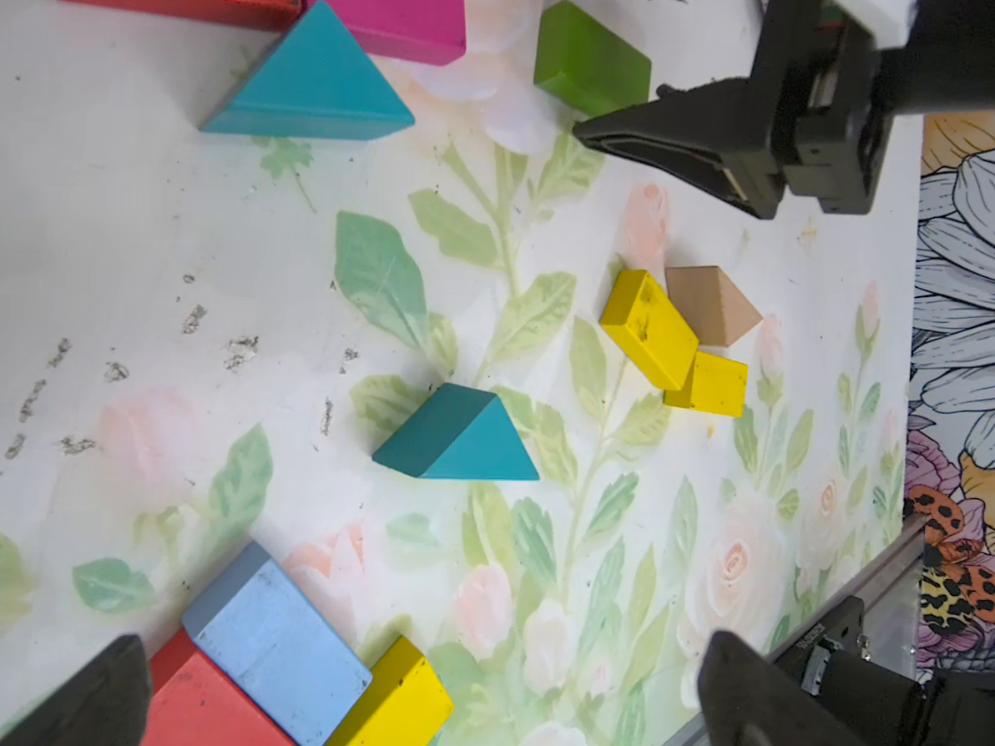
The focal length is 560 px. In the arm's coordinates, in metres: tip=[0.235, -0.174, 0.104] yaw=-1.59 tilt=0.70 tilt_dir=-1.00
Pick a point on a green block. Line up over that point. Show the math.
Green block: pixel (588, 56)
Going straight down, the gripper lands at: (250, 494)
Offset right in the image ≈ 0.145 m
Offset up in the image ≈ 0.151 m
Image right, in the arm's axes = (cos(yaw), sin(yaw)) = (cos(-1.59), sin(-1.59)) = (-0.019, -1.000)
Image up, in the arm's axes = (-sin(yaw), cos(yaw)) = (1.000, -0.019)
Move = offset right × image right + offset up × image up = 0.145 × (-0.019, -1.000) + 0.151 × (1.000, -0.019) = (0.148, -0.148) m
Target = tip + move = (0.235, -0.174) + (0.148, -0.148) = (0.383, -0.322) m
Length of the move = √(0.148² + (-0.148)²) = 0.209 m
Lined up already (within 0.02 m)? 0.209 ≥ 0.02, so no
